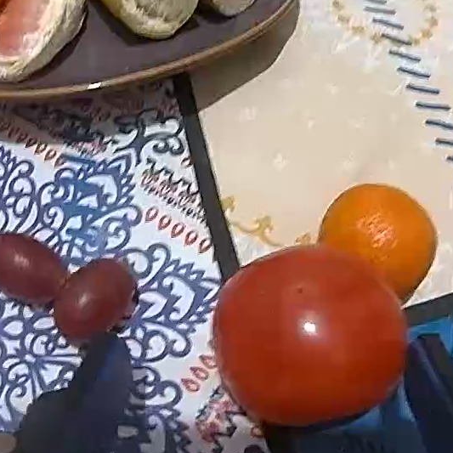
From the viewpoint of this photo, the brown plate is 19.4cm away.
The real width of the red tomato seen at column 308, row 329 is roughly 4.5cm.
From the viewpoint of this photo, the red tomato seen at column 308, row 329 is 11.1cm away.
The straight-line distance between the brown plate seen at column 104, row 57 and the red tomato seen at column 308, row 329 is 14.0cm.
